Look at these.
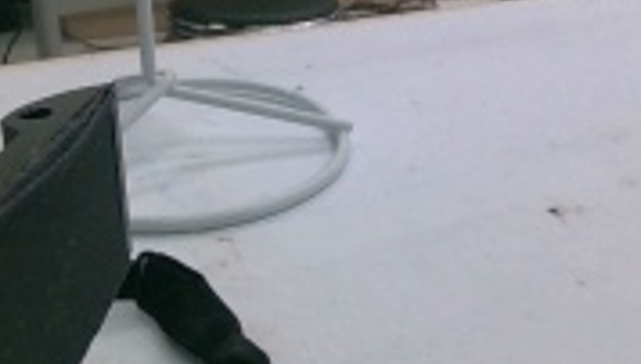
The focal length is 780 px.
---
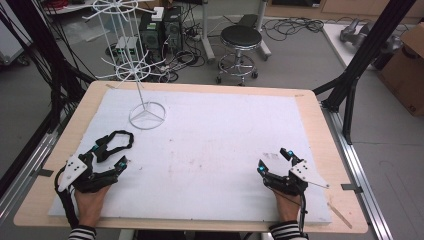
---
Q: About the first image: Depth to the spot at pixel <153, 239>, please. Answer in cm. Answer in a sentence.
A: The depth is 26.1 cm.
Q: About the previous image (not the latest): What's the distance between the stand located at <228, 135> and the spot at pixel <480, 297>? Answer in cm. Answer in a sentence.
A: It's about 14.8 cm.
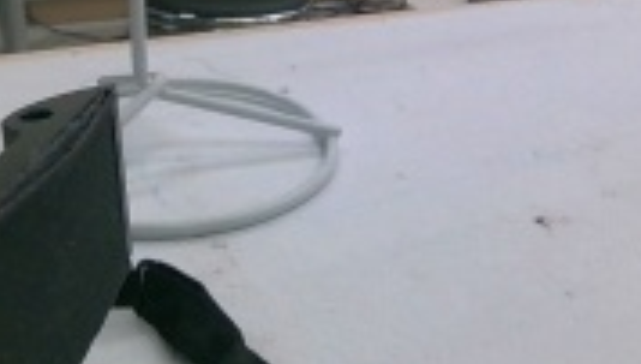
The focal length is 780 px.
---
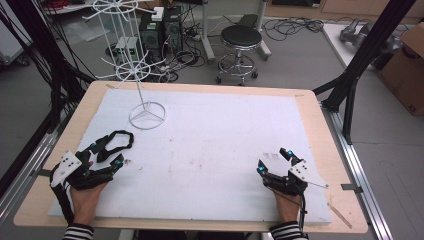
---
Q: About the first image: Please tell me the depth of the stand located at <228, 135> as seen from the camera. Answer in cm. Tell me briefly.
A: Around 33.9 cm.
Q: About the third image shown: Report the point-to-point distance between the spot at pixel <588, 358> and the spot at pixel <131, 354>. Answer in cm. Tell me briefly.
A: roughly 12.4 cm
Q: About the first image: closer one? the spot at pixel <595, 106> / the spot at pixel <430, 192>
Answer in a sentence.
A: The spot at pixel <430, 192> sits closer.
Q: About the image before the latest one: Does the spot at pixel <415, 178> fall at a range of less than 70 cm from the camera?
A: yep
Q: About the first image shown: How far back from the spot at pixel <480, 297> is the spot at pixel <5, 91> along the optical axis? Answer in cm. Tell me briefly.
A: 15.0 cm farther.
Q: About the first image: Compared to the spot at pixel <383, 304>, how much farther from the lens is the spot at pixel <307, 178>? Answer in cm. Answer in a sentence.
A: I'd say 7.1 cm.
